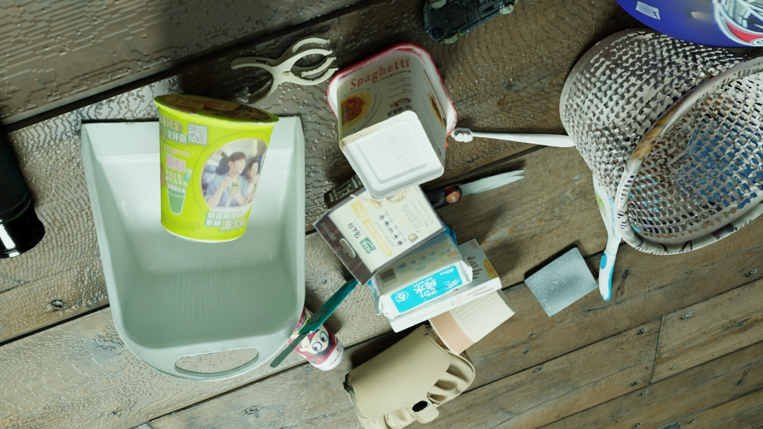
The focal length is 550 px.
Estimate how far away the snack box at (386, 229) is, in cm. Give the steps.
Edges: (330, 248), (420, 187)
True size ≈ 12.9 cm
Apparent size = √((420 - 330)² + (248 - 187)²) = 109 px
Depth = focal length · true size / apparent size = 550 · 12.9 / 109 = 65.1 cm
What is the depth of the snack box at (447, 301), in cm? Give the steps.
Edges: (389, 320), (497, 273)
True size ≈ 16.2 cm
Apparent size = √((497 - 389)² + (320 - 273)²) = 118 px
Depth = focal length · true size / apparent size = 550 · 16.2 / 118 = 75.5 cm
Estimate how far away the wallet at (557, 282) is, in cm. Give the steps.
Edges: (536, 298), (587, 265)
True size ≈ 9.8 cm
Apparent size = √((587 - 536)² + (298 - 265)²) = 61 px
Depth = focal length · true size / apparent size = 550 · 9.8 / 61 = 88.4 cm
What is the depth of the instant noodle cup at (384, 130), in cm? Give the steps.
Edges: (366, 59), (422, 183)
True size ≈ 13.5 cm
Apparent size = √((422 - 366)² + (183 - 59)²) = 136 px
Depth = focal length · true size / apparent size = 550 · 13.5 / 136 = 54.6 cm
